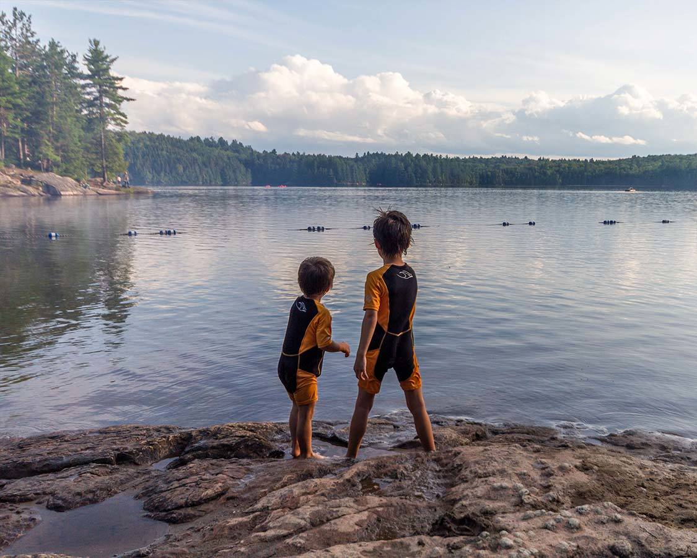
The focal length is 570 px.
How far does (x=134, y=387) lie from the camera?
8.88 meters

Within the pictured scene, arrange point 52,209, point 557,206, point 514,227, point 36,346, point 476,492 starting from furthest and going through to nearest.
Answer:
point 557,206 → point 52,209 → point 514,227 → point 36,346 → point 476,492

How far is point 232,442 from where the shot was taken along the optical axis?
6047 millimetres

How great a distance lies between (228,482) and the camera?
197 inches

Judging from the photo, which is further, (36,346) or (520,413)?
(36,346)

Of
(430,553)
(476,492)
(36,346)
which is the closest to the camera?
(430,553)

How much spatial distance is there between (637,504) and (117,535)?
3.87m

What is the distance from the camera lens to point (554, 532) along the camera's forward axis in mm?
3568

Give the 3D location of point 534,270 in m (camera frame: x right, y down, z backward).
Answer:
(7.08, -0.32, -21.67)

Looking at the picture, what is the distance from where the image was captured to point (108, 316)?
13.6m

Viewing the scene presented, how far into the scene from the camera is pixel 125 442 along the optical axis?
611cm

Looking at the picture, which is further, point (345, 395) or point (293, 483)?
point (345, 395)

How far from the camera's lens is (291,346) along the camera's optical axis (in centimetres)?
568

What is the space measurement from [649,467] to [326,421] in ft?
12.2

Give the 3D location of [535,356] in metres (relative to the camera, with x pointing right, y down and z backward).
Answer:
(3.42, 1.42, -10.44)

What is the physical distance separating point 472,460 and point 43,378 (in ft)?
23.7

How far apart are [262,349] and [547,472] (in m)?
7.07

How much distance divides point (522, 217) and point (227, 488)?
5243 cm

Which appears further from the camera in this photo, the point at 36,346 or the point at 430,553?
the point at 36,346

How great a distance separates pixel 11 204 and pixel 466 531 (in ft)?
238

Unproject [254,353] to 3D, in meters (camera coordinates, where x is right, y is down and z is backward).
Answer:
(-1.77, 1.39, -10.70)

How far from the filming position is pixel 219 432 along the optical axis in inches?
249

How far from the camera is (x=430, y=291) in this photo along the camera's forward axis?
1753 cm
